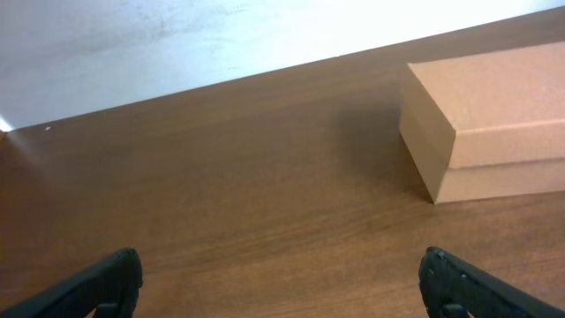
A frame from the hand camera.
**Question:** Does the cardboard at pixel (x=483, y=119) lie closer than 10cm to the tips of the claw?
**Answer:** No

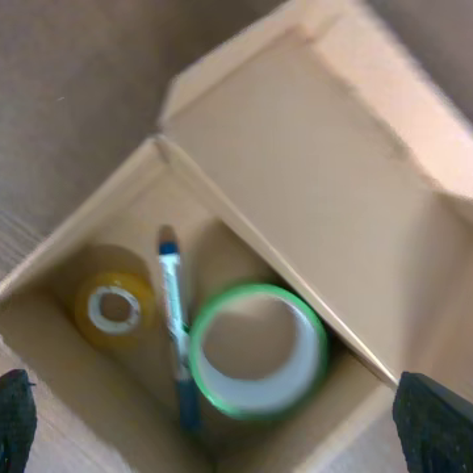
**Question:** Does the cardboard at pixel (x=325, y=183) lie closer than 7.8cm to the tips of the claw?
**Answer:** No

